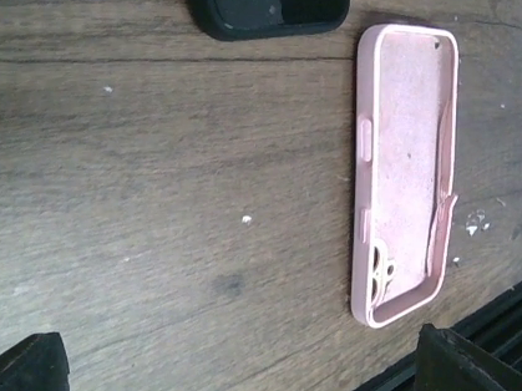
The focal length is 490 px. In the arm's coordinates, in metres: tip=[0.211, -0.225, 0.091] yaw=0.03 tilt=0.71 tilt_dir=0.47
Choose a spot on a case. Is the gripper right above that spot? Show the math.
Case: at (404, 172)
Spot straight below the gripper: (82, 258)
Offset right in the image ≈ 0.173 m
Offset up in the image ≈ 0.014 m
Image right, in the arm's axes = (cos(yaw), sin(yaw)) = (cos(0.03), sin(0.03)) = (1.000, 0.030)
Image up, in the arm's axes = (-sin(yaw), cos(yaw)) = (-0.030, 1.000)
Move = offset right · image right + offset up · image up = 0.173 · (1.000, 0.030) + 0.014 · (-0.030, 1.000) = (0.173, 0.019) m
Target = tip + move = (0.211, -0.225) + (0.173, 0.019) = (0.384, -0.206) m
Length of the move = √(0.173² + 0.019²) = 0.174 m
Lined up (within 0.02 m)? 0.174 ≥ 0.02, so no
